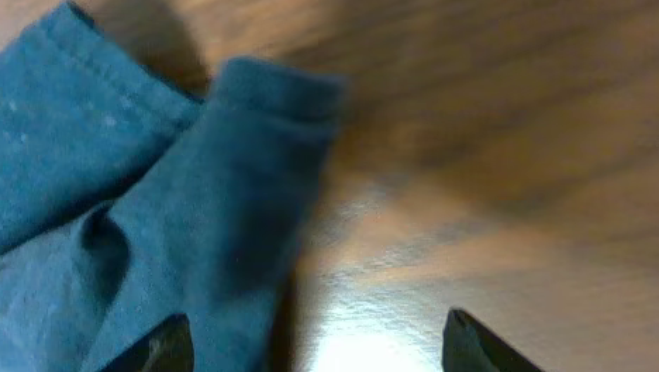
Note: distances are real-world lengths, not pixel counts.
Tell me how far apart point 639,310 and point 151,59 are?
18.3 centimetres

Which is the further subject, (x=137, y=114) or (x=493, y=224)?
(x=137, y=114)

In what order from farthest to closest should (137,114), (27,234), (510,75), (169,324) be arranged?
(27,234) > (137,114) > (510,75) > (169,324)

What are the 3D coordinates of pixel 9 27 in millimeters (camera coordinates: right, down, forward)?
(-142, -70, 195)

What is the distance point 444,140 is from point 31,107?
0.165 m

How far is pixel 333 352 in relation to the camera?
0.516ft

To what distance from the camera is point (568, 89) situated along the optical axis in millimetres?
135

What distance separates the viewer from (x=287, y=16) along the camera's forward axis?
0.158 meters

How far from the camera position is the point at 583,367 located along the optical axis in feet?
0.446

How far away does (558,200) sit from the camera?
0.137 m

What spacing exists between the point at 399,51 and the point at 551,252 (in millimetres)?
77

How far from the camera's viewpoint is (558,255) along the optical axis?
0.137m

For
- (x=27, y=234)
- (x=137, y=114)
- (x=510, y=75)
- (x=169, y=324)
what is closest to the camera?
(x=169, y=324)

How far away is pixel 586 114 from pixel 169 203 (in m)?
0.134

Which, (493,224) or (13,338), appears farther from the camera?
(13,338)

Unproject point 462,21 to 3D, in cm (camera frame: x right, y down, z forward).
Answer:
(4.1, -5.1, 14.2)

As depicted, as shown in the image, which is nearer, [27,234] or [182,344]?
[182,344]

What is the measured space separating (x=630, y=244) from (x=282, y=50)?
123 millimetres

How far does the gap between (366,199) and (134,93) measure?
0.096 m

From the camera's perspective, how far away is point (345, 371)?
156 millimetres

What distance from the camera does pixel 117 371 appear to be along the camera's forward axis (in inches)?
2.64

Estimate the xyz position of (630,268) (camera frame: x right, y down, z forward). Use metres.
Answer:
(0.085, 0.023, 0.132)

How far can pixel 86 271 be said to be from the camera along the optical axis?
0.166 meters
